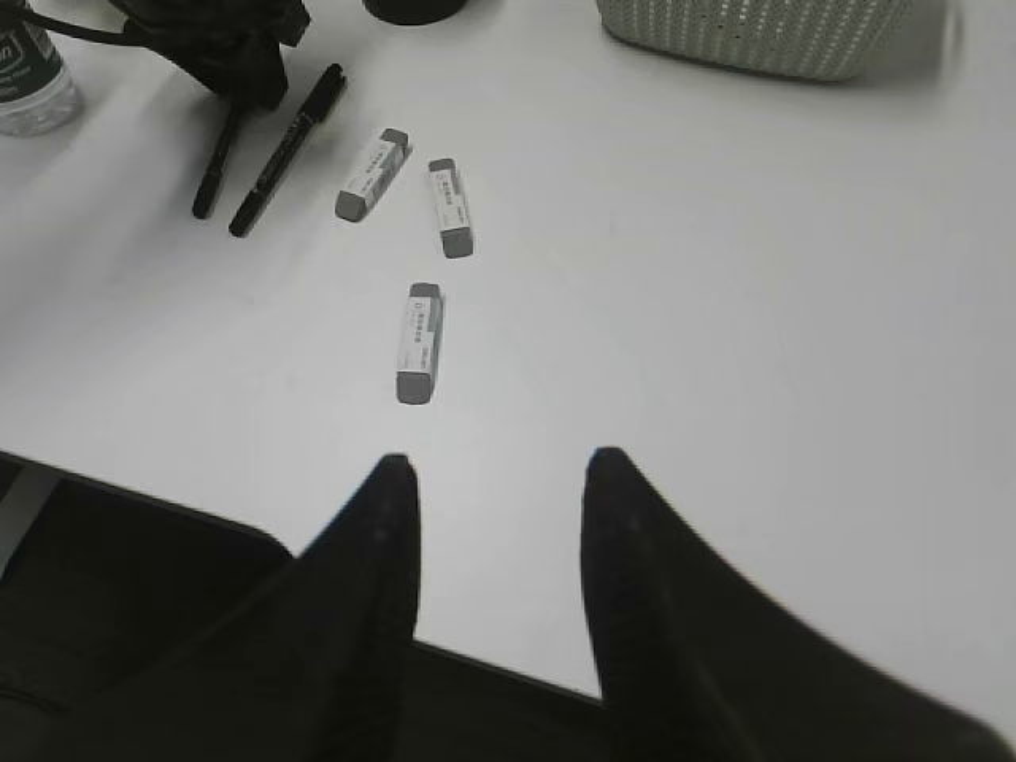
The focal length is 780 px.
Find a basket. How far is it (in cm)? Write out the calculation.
Location: (791, 38)
Edge pixels: (626, 40), (885, 40)
Span in the image = 885 − 626 = 259 px
True span ≈ 14.3 cm
Depth = focal length × true span / span in the image = 780 × 14.3 / 259 = 43.1 cm
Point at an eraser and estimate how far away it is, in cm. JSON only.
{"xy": [383, 159], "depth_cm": 42.6}
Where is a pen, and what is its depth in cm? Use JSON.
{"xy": [315, 110], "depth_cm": 45.0}
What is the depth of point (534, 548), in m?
0.322
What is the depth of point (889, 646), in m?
0.298
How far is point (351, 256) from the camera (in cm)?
40.5
